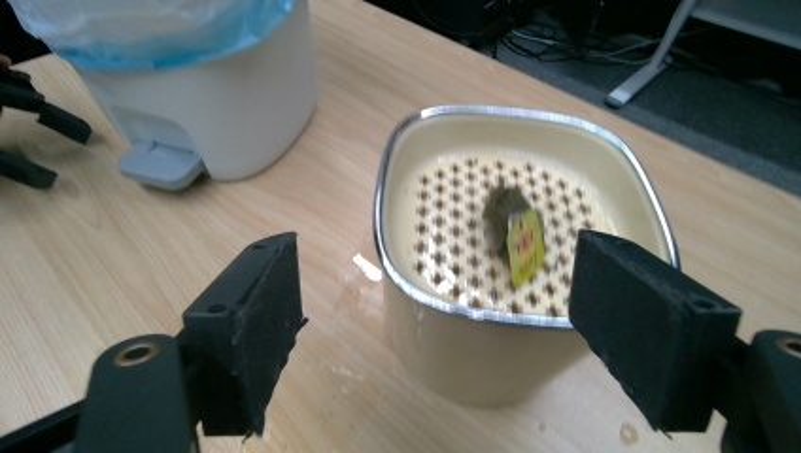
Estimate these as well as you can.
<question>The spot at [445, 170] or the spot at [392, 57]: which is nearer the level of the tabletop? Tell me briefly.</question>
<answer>The spot at [392, 57] is lower.</answer>
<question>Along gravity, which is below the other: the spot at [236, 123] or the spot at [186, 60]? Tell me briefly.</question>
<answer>It's the spot at [236, 123].</answer>
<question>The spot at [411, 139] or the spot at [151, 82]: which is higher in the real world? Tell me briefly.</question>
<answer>The spot at [411, 139] is higher.</answer>
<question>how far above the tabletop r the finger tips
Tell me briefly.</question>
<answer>The drop is 18.7 centimeters.</answer>
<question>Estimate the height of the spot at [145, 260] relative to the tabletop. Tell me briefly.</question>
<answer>Its height is 0.0 centimeters.</answer>
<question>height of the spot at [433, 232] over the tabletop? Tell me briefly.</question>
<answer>It's 10.8 centimeters up.</answer>
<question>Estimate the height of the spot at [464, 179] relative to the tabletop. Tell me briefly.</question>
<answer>It's 10.8 centimeters up.</answer>
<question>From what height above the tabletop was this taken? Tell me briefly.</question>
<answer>The camera is at 27.9 centimeters.</answer>
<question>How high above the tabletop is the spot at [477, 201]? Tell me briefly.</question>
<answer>Its height is 10.7 centimeters.</answer>
